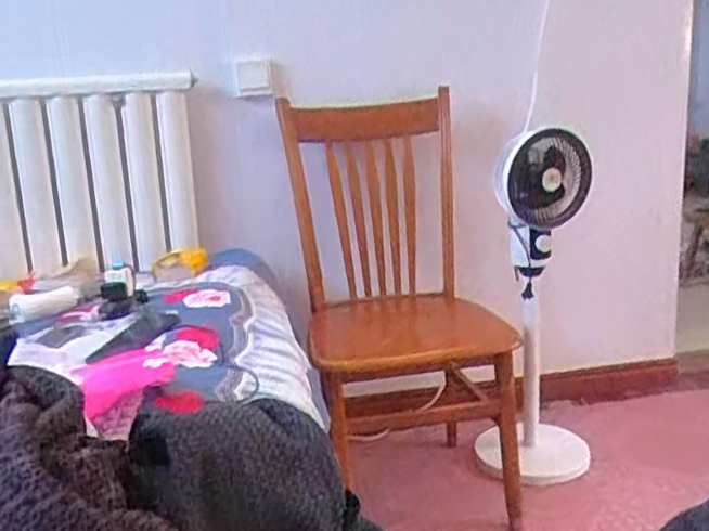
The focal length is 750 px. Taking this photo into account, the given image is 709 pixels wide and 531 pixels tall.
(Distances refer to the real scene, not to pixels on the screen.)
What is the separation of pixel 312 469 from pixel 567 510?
1177 mm

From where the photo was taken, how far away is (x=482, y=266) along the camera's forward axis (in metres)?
2.125

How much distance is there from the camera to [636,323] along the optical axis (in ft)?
6.978

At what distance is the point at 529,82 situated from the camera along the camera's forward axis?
1990 millimetres

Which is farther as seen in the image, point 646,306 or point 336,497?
point 646,306

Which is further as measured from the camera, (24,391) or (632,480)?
(632,480)

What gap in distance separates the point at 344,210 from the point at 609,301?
30.50 inches

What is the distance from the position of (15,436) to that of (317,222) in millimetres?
1700

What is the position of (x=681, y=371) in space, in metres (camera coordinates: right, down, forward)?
(0.950, 0.307, 2.180)

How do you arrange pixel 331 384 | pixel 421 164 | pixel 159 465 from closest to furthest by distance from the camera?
pixel 159 465 < pixel 331 384 < pixel 421 164

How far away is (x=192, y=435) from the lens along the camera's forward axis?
63.0 centimetres

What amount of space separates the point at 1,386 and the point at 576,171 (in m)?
1.290

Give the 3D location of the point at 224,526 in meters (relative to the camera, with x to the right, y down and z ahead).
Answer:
(-0.103, 0.208, 0.599)

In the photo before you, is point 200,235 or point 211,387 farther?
point 200,235

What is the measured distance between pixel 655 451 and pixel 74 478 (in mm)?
1739

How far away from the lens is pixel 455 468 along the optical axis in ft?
5.854

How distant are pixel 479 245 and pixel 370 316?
54.9cm

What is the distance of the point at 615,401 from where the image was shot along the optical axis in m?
2.113

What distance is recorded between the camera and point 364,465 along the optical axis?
5.687ft

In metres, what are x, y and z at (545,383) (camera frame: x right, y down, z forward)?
(0.511, 0.314, 2.004)

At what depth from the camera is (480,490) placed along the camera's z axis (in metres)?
1.693

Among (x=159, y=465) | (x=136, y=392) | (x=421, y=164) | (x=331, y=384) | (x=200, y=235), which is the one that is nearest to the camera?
(x=159, y=465)

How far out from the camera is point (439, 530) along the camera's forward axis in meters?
1.574
